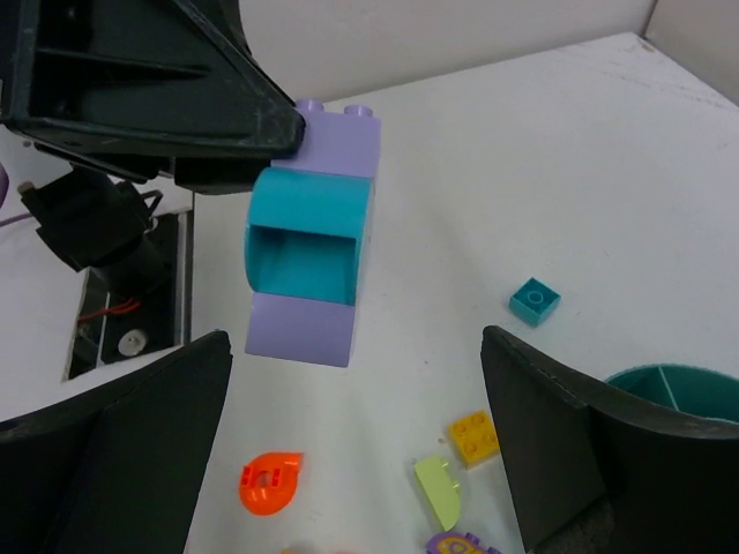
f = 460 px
As the camera sees it, how much left or right, up or down, and forward or back does the turquoise arched lego @ <306, 218> need to travel to get to the small turquoise brick @ <535, 300>? Use millimeters. Roughly is fine. right by 167 mm, down by 35 mm, forward by 294 mm
Picture-wise, does getting the small turquoise brick @ <535, 300> to the yellow brick @ <473, 435> require moving it down or up? down
Tell me: does a rightward step of the gripper take it toward the yellow brick @ <473, 435>? Reply YES or NO. YES
What is the depth of the small turquoise brick @ <535, 300> relative to the small purple brick @ <340, 144>, as seen from the camera: closer or farther? farther
Which way, up or down in the image, would the yellow brick @ <473, 435> have to slide to end up at the small purple brick @ <340, 144>? up
